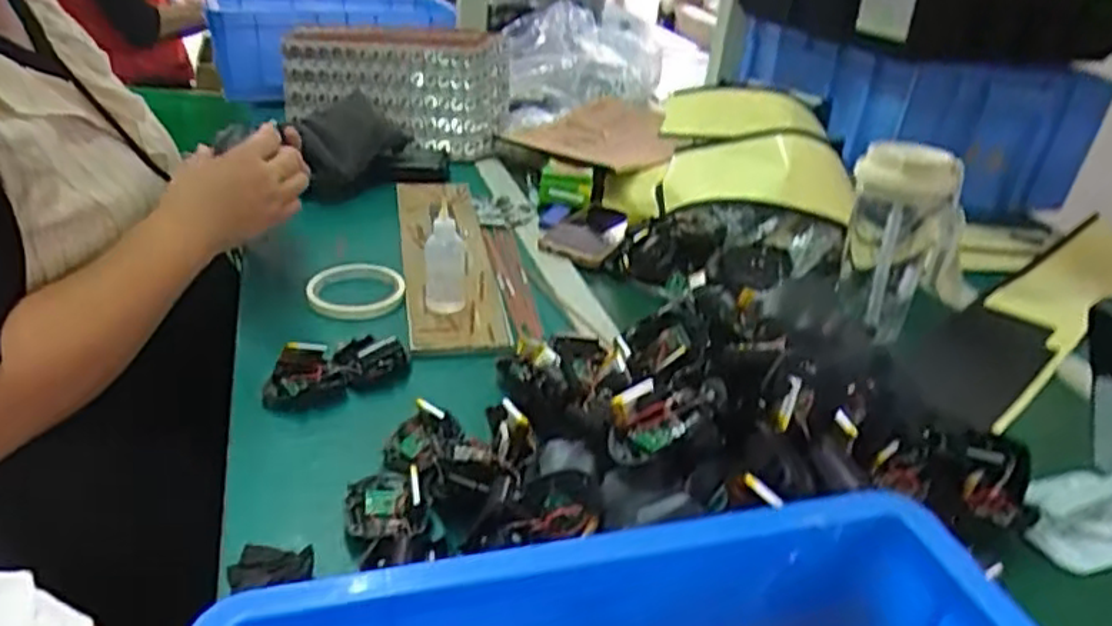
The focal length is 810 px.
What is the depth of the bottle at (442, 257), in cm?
73.8
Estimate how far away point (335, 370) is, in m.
0.634
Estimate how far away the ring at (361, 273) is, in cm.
77.3
